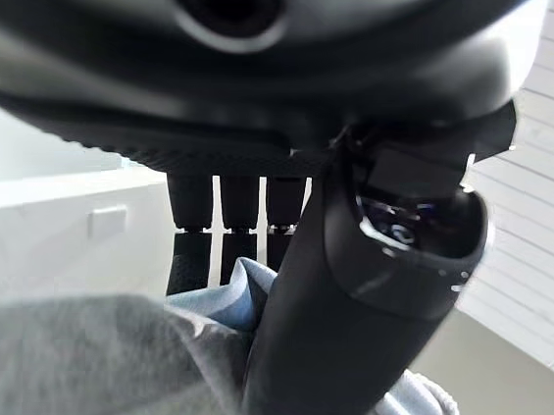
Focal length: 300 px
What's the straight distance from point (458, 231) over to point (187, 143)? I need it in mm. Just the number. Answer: 60
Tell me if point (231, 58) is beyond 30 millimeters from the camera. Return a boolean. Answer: true
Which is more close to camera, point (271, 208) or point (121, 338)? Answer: point (121, 338)
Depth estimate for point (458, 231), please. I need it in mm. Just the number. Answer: 63
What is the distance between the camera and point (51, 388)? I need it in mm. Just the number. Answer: 100
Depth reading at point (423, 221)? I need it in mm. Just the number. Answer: 64
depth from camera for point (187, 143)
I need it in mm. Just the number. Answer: 63
